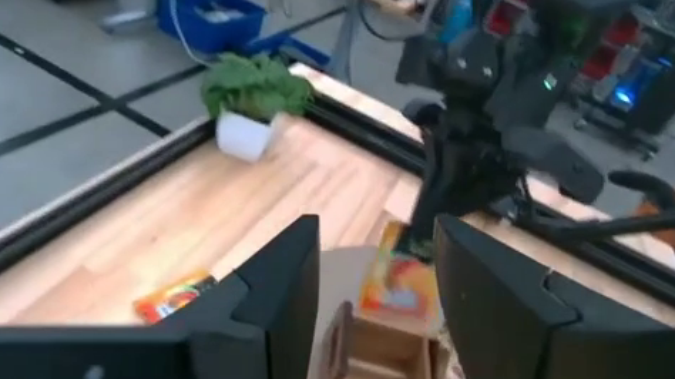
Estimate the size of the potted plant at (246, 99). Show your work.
Real span: about 11.7 cm
Edges: (216, 130), (281, 64)
Apparent span = sqrt((281 - 216)^2 + (130 - 64)^2) = 93 px
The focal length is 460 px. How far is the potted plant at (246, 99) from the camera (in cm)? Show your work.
Depth = focal length * real span / apparent span = 460 * 11.7 / 93 = 57.9 cm
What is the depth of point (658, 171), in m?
3.38
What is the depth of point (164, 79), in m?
2.32
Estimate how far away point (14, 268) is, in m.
0.39
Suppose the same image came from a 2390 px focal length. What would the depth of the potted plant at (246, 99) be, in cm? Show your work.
Depth = focal length * real span / apparent span = 2390 * 11.7 / 93 = 300.7 cm
